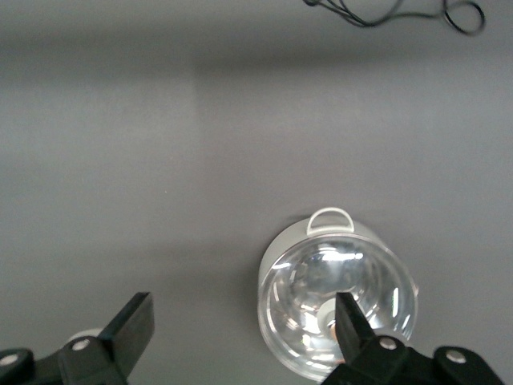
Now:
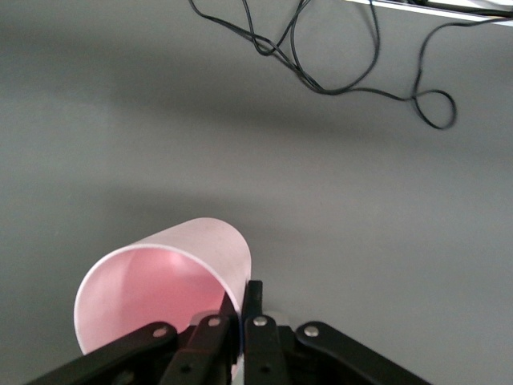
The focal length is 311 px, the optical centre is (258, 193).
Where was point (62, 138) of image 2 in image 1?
[159, 110]
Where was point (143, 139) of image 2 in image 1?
[225, 97]
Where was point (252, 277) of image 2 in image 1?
[335, 196]
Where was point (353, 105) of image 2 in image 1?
[394, 31]
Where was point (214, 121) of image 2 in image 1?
[281, 69]
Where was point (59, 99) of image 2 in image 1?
[152, 79]
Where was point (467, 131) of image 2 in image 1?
[498, 30]
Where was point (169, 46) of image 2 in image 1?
[233, 15]
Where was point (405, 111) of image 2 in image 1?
[440, 26]
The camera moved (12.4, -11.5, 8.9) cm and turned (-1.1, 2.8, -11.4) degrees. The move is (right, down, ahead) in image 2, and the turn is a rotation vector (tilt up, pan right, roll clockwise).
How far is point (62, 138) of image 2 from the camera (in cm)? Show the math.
Same point in image 1: (159, 110)
Lens distortion: small
Without the rotation = (159, 110) rotated by (1.1, -2.8, 11.4) degrees = (161, 82)
Shift in x = 161 - 62 = 99 px
Pixels from centre = 161 - 258 = -97 px
Depth = (focal length * move right - pixels from centre * move ahead) / shift = (311 * 12.4 - (-97) * 8.9) / 99 = (3856.4 - (-863.3)) / 99 = 4719.7 / 99 = 47.7 cm
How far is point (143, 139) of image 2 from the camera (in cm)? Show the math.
Same point in image 1: (225, 97)
Lens distortion: small
Without the rotation = (225, 97) rotated by (1.1, -2.8, 11.4) degrees = (230, 84)
Shift in x = 230 - 143 = 87 px
Pixels from centre = 230 - 258 = -28 px
Depth = (focal length * move right - pixels from centre * move ahead) / shift = (311 * 12.4 - (-28) * 8.9) / 87 = (3856.4 - (-249.2)) / 87 = 4105.6 / 87 = 47.2 cm
